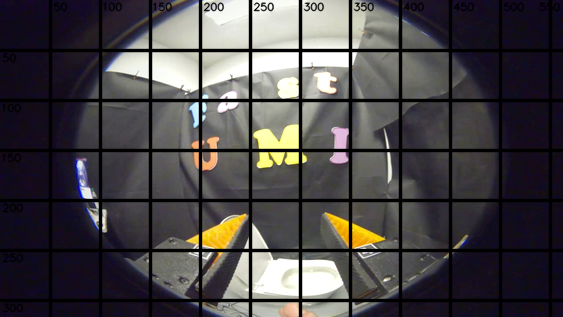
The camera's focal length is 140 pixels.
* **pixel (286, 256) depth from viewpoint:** 1080 mm
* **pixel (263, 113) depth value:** 1063 mm
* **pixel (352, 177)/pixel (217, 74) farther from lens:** pixel (217, 74)
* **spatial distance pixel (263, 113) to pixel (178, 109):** 1019 mm
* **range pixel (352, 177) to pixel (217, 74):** 2091 mm
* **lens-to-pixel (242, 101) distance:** 1091 mm
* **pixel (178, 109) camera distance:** 1117 mm
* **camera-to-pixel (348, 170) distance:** 1022 mm
